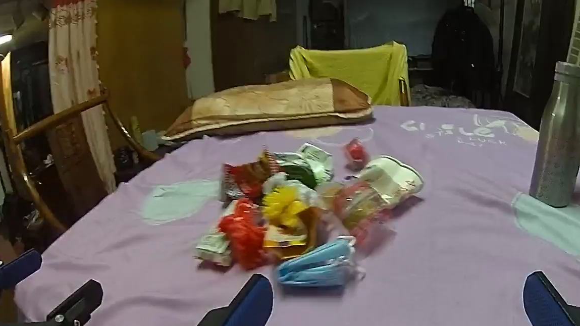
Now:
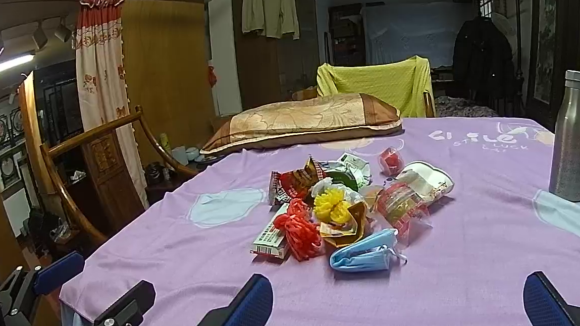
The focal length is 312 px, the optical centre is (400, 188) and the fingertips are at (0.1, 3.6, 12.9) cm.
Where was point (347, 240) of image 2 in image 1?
[295, 250]
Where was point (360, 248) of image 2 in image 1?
[309, 260]
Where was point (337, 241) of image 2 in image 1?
[284, 252]
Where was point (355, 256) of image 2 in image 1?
[304, 270]
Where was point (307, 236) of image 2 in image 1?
[252, 243]
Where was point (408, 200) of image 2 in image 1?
[368, 203]
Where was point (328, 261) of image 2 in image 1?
[275, 273]
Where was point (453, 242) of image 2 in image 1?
[419, 252]
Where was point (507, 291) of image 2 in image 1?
[480, 317]
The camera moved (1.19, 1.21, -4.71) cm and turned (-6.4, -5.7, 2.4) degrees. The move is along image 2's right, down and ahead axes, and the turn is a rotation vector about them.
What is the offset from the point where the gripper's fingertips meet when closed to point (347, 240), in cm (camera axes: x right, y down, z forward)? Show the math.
In image 1: (295, 250)
Lens distortion: too large to triangulate
Depth by eye ≈ 33.7 cm
Right of the camera = (x − centre x) × depth ÷ focal length = (347 − 400) × 33.7 ÷ 312 = -5.7 cm
Down from the camera = (y − centre y) × depth ÷ focal length = (240 − 188) × 33.7 ÷ 312 = 5.6 cm
Offset = (right, down, depth) − fingertips = (-5.7, 5.6, 33.7) − (0.1, 3.6, 12.9) = (-5.8, 2.0, 20.8) cm
Between the fingers? no
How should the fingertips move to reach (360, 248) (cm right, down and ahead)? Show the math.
In image 1: (309, 260)
Lens distortion: too large to triangulate
Depth by eye ≈ 32.3 cm
Right of the camera = (x − centre x) × depth ÷ focal length = (360 − 400) × 32.3 ÷ 312 = -4.1 cm
Down from the camera = (y − centre y) × depth ÷ focal length = (248 − 188) × 32.3 ÷ 312 = 6.2 cm
Offset = (right, down, depth) − fingertips = (-4.1, 6.2, 32.3) − (0.1, 3.6, 12.9) = (-4.2, 2.6, 19.4) cm
Between the fingers? no
